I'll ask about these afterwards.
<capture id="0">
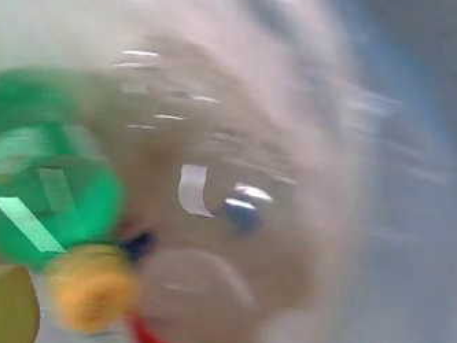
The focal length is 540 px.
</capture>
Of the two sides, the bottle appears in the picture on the left.
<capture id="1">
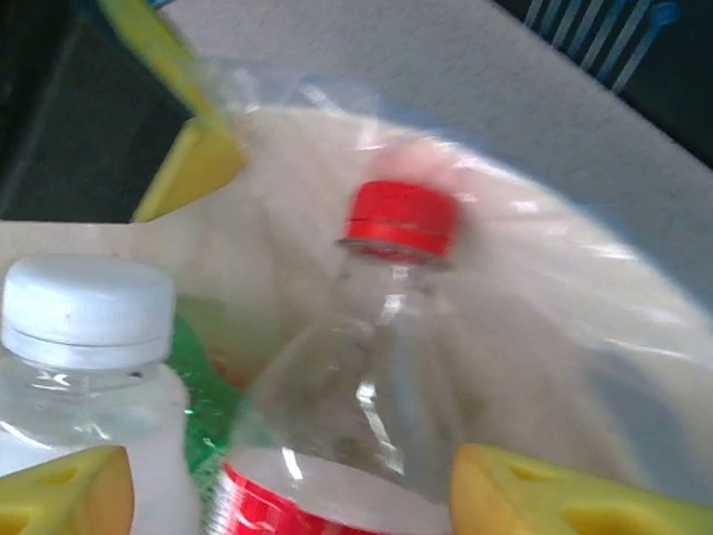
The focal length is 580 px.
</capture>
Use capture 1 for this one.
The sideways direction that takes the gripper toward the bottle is left.
